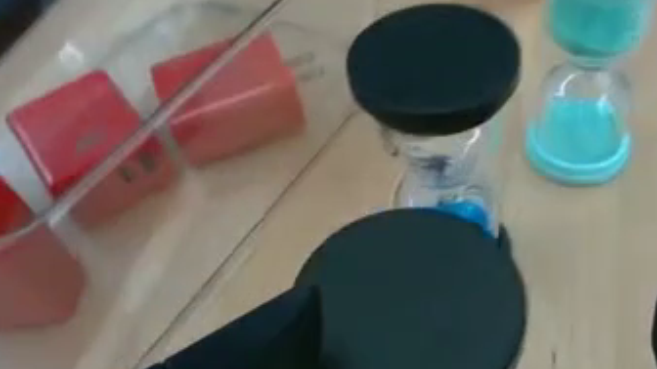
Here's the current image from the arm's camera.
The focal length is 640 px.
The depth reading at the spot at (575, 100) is 0.234 m.
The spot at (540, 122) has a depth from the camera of 0.254 m.
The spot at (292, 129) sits 0.295 m from the camera.
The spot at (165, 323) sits 0.247 m from the camera.
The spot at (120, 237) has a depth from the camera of 0.279 m.
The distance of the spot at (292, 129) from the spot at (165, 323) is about 0.101 m.
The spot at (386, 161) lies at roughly 0.278 m from the camera.
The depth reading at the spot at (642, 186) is 0.242 m.
